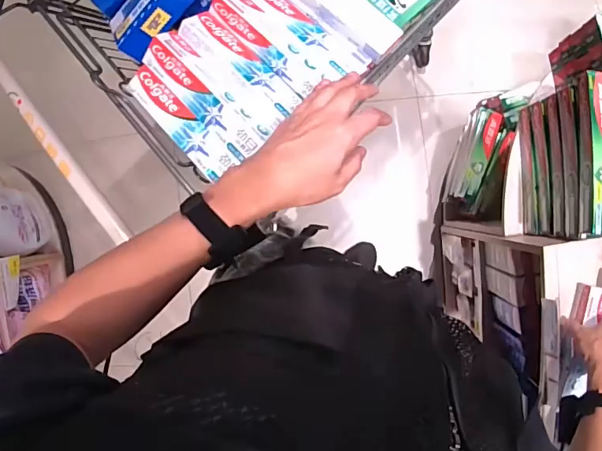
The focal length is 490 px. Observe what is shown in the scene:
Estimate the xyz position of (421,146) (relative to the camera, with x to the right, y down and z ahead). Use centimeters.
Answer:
(39.0, -25.1, 151.6)

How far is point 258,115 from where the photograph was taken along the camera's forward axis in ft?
1.88

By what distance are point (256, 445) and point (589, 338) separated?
59.9cm

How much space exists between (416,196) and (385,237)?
16.6 centimetres

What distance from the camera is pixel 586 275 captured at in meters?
0.71

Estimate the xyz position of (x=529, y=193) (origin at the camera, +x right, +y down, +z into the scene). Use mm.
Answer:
(450, -60, 871)

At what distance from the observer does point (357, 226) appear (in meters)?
1.60

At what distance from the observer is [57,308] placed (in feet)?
1.17

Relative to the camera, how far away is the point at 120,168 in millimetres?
1548

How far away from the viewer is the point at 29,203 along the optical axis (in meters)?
1.36

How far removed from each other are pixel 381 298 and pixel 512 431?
154 millimetres

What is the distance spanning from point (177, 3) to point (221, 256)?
35.6 centimetres

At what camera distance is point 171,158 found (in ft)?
1.96

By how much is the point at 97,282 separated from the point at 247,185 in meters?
0.15

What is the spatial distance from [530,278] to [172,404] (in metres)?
0.83

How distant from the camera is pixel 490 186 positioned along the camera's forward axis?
3.883 feet

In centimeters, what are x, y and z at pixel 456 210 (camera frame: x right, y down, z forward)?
(46.2, -4.2, 138.1)

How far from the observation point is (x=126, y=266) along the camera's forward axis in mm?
381
